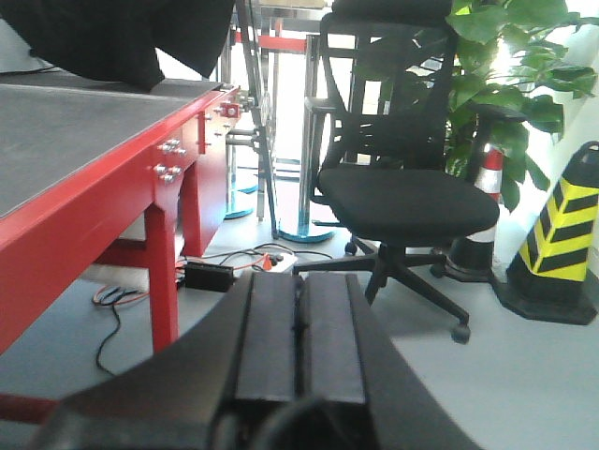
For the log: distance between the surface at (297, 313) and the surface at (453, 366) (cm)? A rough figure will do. 146
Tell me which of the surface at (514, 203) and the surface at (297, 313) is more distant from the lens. surface at (514, 203)
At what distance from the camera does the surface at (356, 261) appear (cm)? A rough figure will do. 169
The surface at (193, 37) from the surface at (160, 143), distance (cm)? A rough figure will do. 44
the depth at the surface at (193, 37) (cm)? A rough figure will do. 106
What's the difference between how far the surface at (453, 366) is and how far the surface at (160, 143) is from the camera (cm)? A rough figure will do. 66
